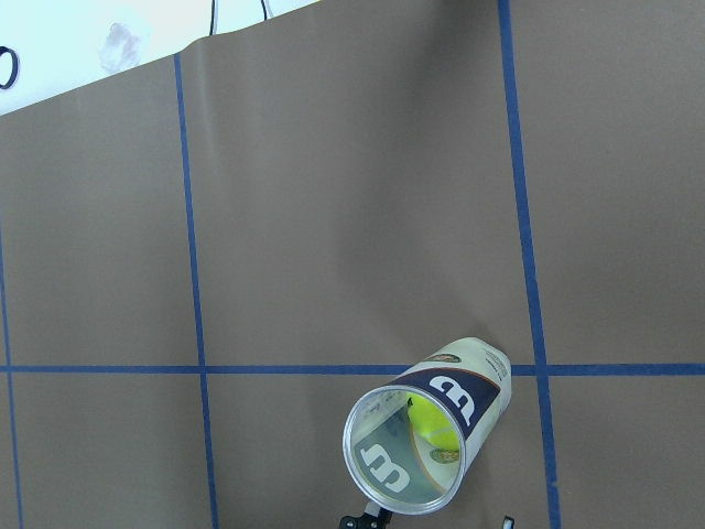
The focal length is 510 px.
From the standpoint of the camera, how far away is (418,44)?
552mm

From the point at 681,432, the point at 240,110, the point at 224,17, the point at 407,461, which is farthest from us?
the point at 224,17

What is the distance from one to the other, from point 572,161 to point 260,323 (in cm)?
40.2

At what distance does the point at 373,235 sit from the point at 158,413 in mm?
412

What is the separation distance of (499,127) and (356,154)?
162mm

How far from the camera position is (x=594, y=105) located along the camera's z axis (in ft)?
1.57

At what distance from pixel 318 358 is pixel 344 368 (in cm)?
3.6

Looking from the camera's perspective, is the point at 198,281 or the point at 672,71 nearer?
the point at 672,71

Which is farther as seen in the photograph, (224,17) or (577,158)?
(224,17)

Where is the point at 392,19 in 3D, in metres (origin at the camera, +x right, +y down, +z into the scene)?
(0.045, -0.271, 0.566)

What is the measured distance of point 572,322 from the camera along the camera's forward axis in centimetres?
48.4

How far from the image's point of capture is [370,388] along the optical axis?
57.4cm

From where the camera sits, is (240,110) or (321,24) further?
(240,110)

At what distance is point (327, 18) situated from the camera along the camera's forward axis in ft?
1.98

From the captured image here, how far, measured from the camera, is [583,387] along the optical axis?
47.8 centimetres

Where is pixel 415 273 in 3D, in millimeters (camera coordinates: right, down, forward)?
(69, 12, 553)

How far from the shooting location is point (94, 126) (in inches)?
30.70

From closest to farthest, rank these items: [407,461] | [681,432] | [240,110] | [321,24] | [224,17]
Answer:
[407,461] < [681,432] < [321,24] < [240,110] < [224,17]

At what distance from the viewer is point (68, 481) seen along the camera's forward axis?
0.80m

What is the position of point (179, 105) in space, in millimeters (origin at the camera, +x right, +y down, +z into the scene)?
(-236, -214, 691)

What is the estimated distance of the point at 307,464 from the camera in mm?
610

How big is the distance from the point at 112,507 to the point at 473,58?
787 millimetres

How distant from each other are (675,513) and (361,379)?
317mm
